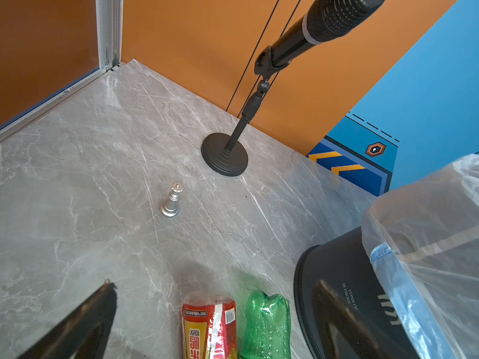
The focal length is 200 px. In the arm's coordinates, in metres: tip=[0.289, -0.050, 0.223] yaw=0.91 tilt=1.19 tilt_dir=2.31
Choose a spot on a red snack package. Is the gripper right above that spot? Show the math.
Red snack package: at (209, 309)
Spot straight below the gripper: (144, 335)
Error right in the image ~ 0.056 m
Error up in the image ~ 0.018 m
Image right, in the arm's axes = (cos(yaw), sin(yaw)) = (cos(0.91), sin(0.91)) = (0.614, 0.790)
Image up, in the arm's axes = (-sin(yaw), cos(yaw)) = (-0.790, 0.614)
Move = error right * image right + error up * image up = 0.056 * (0.614, 0.790) + 0.018 * (-0.790, 0.614) = (0.020, 0.055) m
New position = tip + move = (0.289, -0.050) + (0.020, 0.055) = (0.309, 0.005) m
Distance to move = sqrt(0.020**2 + 0.055**2) = 0.059 m
Lined up (within 0.02 m)? 0.059 >= 0.02, so no
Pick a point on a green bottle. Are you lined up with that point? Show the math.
Green bottle: at (267, 334)
Spot straight below the gripper: (144, 335)
Error right in the image ~ 0.137 m
Error up in the image ~ -0.001 m
Image right, in the arm's axes = (cos(yaw), sin(yaw)) = (cos(0.91), sin(0.91)) = (0.614, 0.790)
Image up, in the arm's axes = (-sin(yaw), cos(yaw)) = (-0.790, 0.614)
Move = error right * image right + error up * image up = 0.137 * (0.614, 0.790) + (-0.001) * (-0.790, 0.614) = (0.085, 0.108) m
New position = tip + move = (0.289, -0.050) + (0.085, 0.108) = (0.374, 0.058) m
Distance to move = sqrt(0.085**2 + 0.108**2) = 0.137 m
Lined up (within 0.02 m)? 0.137 >= 0.02, so no
